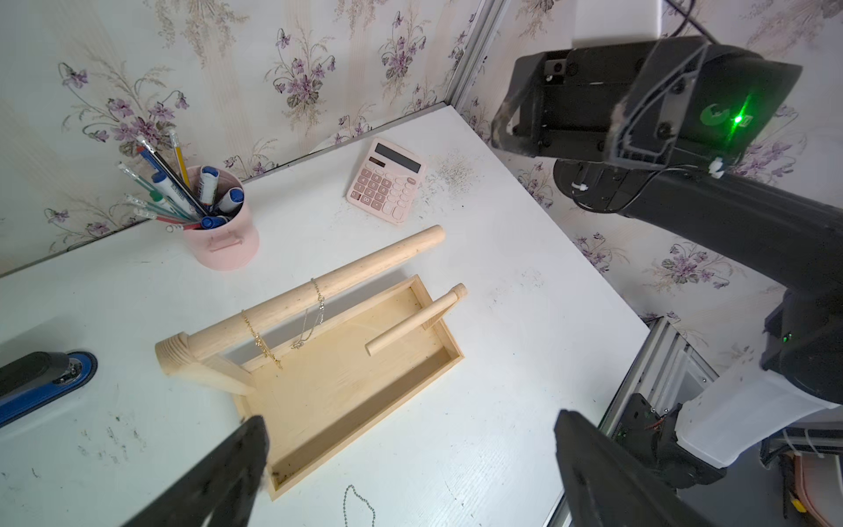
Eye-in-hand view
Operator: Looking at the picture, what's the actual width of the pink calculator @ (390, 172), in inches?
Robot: roughly 4.8 in
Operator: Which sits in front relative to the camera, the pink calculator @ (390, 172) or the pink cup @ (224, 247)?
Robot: the pink cup
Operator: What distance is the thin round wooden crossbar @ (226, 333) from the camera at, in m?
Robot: roughly 0.204 m
